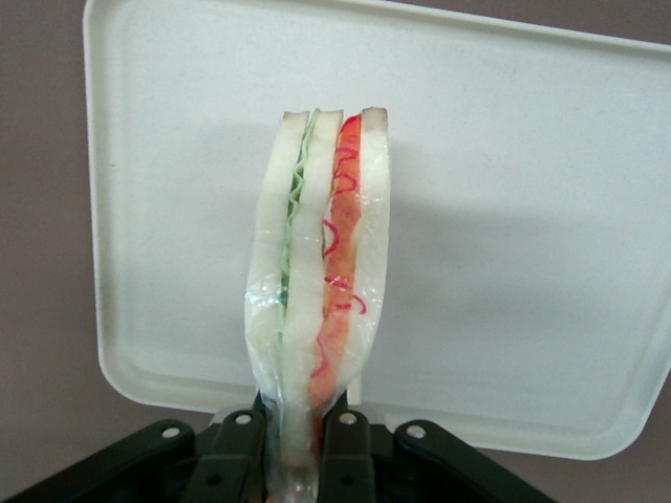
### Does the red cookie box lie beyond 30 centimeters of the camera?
Red cookie box not visible

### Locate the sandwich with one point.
(320, 292)

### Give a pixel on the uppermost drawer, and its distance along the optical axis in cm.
Can't see any uppermost drawer

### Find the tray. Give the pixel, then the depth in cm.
(524, 210), 24.4 centimeters

